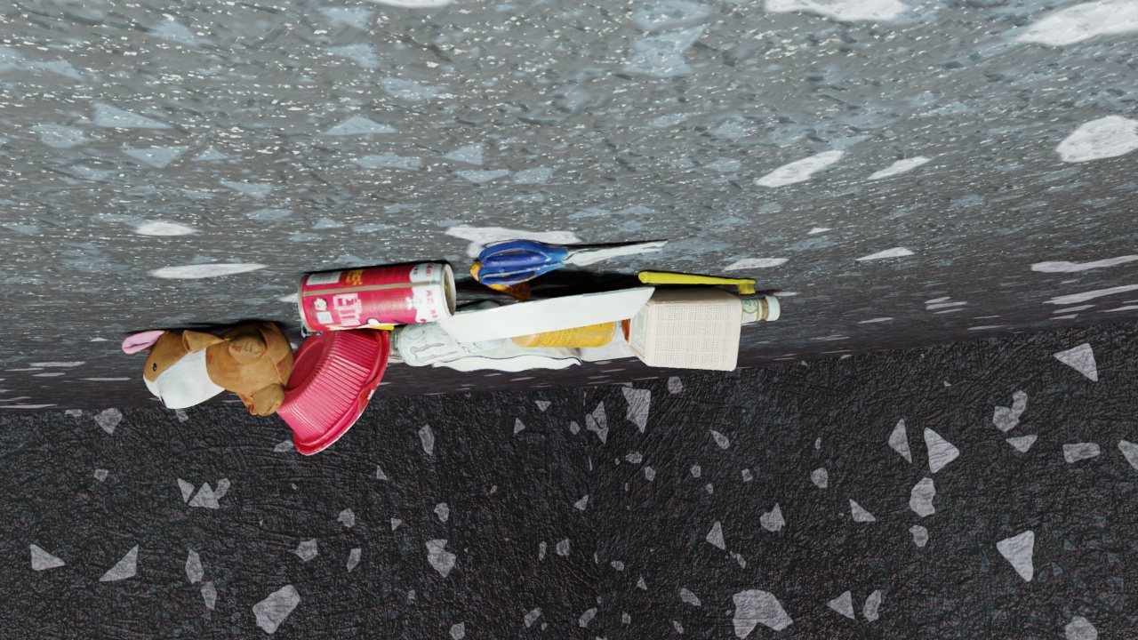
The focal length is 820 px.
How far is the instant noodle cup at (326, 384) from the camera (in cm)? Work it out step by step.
Opposite edges: (348, 330), (308, 455)
Actual span ~ 17.0 cm
Span in the image = sqrt((348 - 308)**2 + (455 - 330)**2) = 131 px
Distance = focal length * actual span / span in the image = 820 * 17.0 / 131 = 106.4 cm
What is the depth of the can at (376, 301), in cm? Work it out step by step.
Opposite edges: (298, 304), (456, 289)
Actual span ~ 14.4 cm
Span in the image = sqrt((456 - 298)**2 + (304 - 289)**2) = 159 px
Distance = focal length * actual span / span in the image = 820 * 14.4 / 159 = 74.3 cm
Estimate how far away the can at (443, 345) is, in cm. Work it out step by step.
Opposite edges: (392, 338), (498, 306)
Actual span ~ 14.0 cm
Span in the image = sqrt((498 - 392)**2 + (338 - 306)**2) = 111 px
Distance = focal length * actual span / span in the image = 820 * 14.0 / 111 = 103.4 cm
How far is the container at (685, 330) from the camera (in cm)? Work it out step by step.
Opposite edges: (627, 331), (740, 331)
Actual span ~ 13.6 cm
Span in the image = 740 - 627 = 113 px
Distance = focal length * actual span / span in the image = 820 * 13.6 / 113 = 98.7 cm
